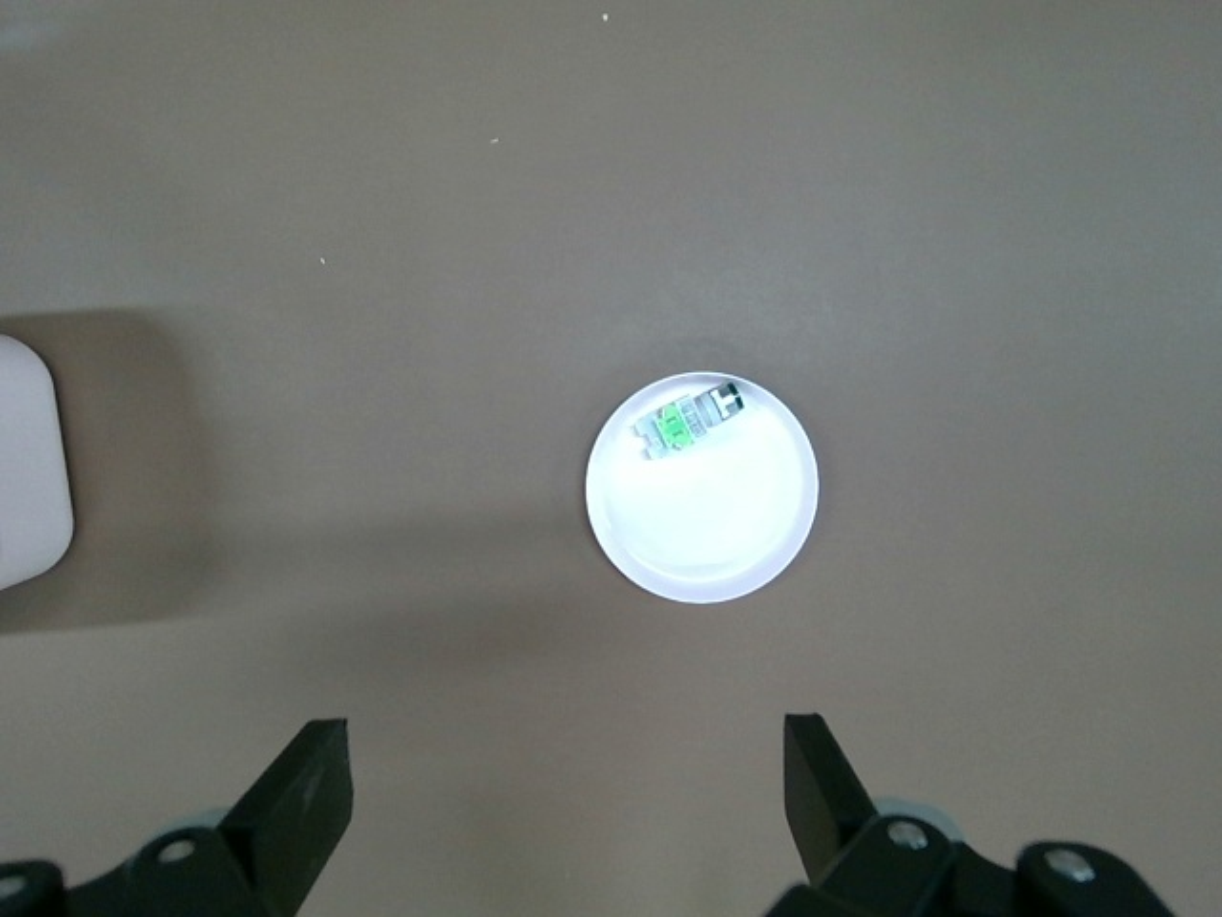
Would a ruler show the pink plate as wider than 10 inches?
(1) Yes
(2) No
2
Camera-to-pink plate range?
(1) 51.3 inches
(2) 5.1 inches
(3) 23.8 inches
(4) 11.0 inches
3
